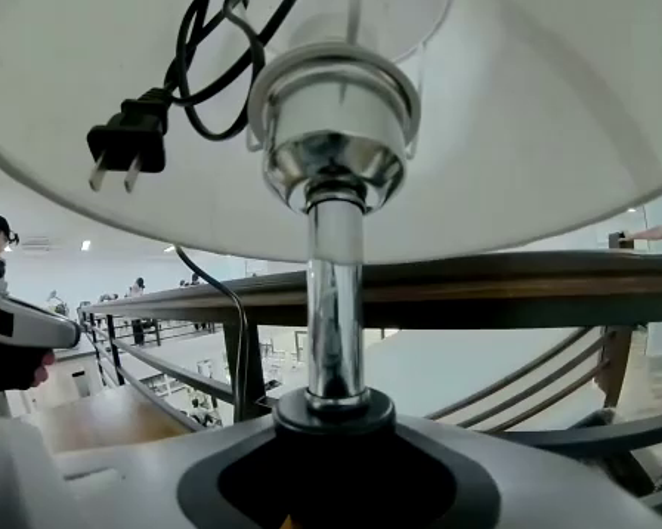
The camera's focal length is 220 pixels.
Camera distance of point (457, 358)? Report lengths in metres.
1.52
Point (516, 296) and point (538, 333): which one is nearer to the camera?
point (516, 296)
Compared with point (475, 396), is point (220, 386) farther from the camera?
no
Point (220, 386) from point (538, 333), distance? Report lengths in metres.
2.02
